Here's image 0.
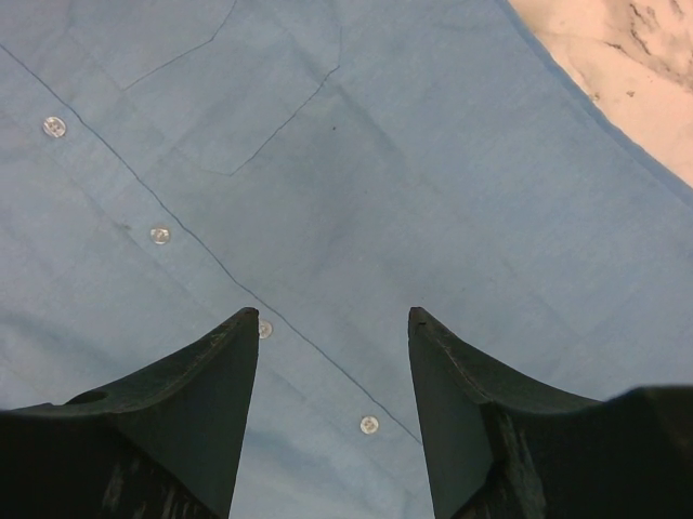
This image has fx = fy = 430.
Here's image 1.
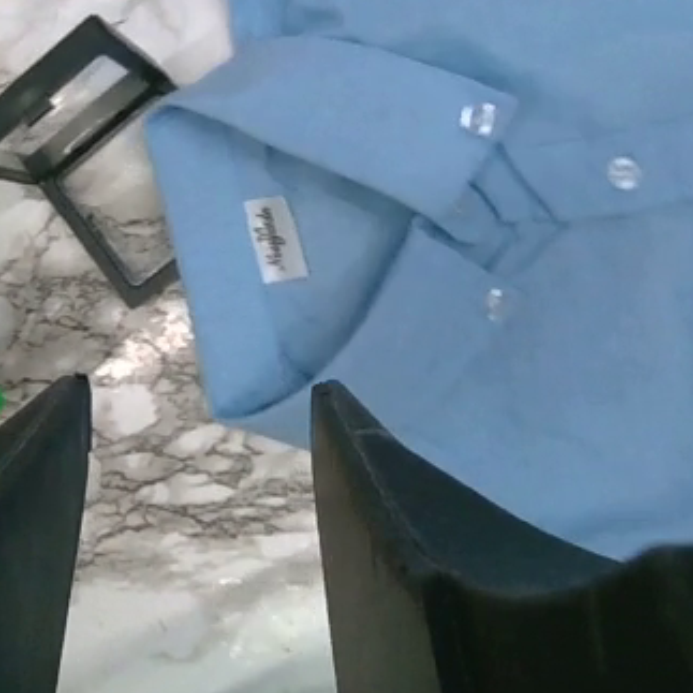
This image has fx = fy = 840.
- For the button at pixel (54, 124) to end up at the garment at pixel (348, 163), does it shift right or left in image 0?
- right
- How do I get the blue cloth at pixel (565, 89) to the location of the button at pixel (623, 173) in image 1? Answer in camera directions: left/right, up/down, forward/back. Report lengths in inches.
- 0.8 inches right, then 1.3 inches down, then 0.1 inches back
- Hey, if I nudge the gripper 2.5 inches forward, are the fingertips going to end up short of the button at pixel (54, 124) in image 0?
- yes
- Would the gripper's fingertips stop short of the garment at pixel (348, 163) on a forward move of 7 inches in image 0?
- no
